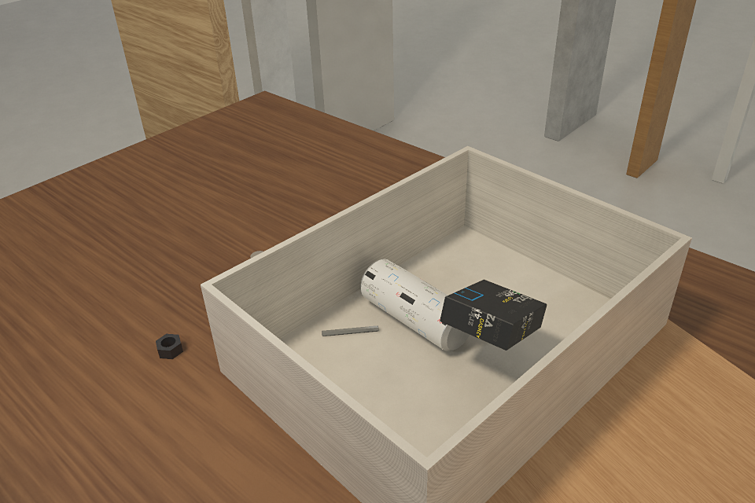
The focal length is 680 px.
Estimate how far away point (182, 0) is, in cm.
152.3
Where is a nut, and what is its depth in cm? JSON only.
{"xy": [171, 350], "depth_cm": 73.8}
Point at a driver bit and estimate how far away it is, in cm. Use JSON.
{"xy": [350, 331], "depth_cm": 76.1}
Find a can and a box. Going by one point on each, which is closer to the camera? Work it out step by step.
Can: pixel (410, 302), depth ≈ 73.6 cm
Box: pixel (493, 313), depth ≈ 64.4 cm
Comparison: 64.4 < 73.6
Answer: box
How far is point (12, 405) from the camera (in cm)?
69.7
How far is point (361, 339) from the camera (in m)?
0.757
